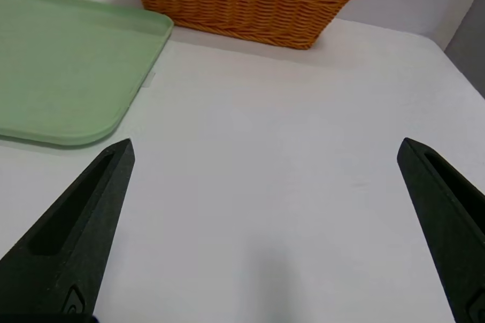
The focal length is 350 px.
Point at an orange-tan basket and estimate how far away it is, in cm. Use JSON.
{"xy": [252, 5], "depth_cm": 41.1}
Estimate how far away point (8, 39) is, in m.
0.359
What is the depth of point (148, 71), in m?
0.352
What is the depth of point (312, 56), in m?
0.448
